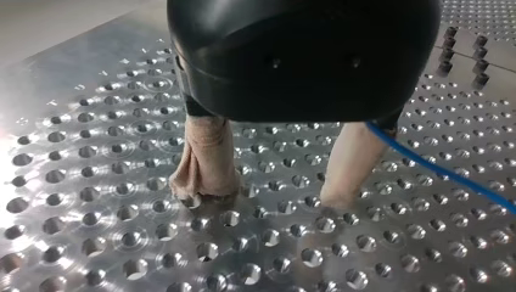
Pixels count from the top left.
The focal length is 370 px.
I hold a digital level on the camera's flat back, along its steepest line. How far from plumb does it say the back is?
41 deg
